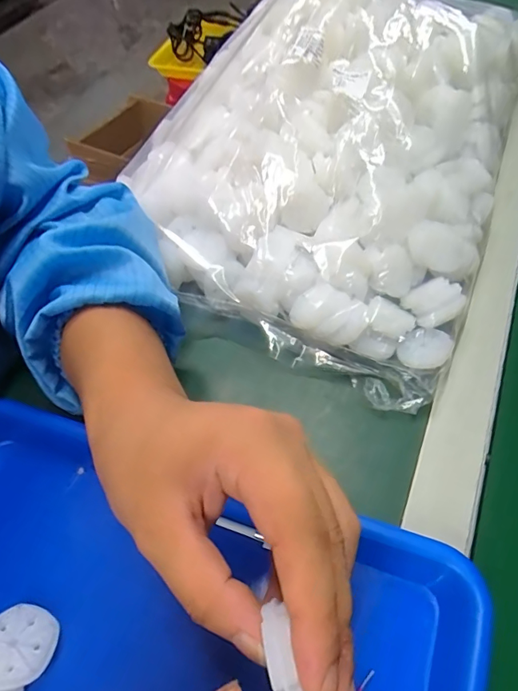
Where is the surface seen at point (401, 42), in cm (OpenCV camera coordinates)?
(12.7, -26.5, 40.8)

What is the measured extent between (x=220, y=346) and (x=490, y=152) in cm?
31.8

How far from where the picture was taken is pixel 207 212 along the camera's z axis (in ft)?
1.190

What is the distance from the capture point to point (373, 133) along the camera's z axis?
0.355m

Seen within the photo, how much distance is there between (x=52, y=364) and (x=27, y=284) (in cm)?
4.9

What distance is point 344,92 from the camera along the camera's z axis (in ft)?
1.306

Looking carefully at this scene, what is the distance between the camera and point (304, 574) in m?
0.130

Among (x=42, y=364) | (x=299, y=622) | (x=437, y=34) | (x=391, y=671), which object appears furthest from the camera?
(x=437, y=34)

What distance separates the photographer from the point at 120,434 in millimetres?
201

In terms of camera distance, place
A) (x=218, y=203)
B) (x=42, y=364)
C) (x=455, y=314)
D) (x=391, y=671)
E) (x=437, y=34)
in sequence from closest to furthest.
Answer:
(x=391, y=671) → (x=42, y=364) → (x=455, y=314) → (x=218, y=203) → (x=437, y=34)

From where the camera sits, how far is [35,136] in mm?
309

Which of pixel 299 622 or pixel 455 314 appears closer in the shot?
pixel 299 622

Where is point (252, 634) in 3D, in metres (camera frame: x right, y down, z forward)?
(-0.002, 0.100, 0.144)

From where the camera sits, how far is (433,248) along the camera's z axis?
33.7 centimetres

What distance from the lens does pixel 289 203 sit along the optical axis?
0.350m

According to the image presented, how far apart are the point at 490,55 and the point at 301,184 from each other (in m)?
0.256

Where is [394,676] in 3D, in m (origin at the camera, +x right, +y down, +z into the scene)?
(0.069, 0.168, 0.203)

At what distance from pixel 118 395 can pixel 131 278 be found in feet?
0.295

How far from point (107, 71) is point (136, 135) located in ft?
3.749

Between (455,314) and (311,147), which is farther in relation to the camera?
(311,147)

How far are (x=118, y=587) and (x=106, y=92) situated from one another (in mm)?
1965

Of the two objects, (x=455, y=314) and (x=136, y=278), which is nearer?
(x=136, y=278)

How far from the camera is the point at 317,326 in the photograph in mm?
315
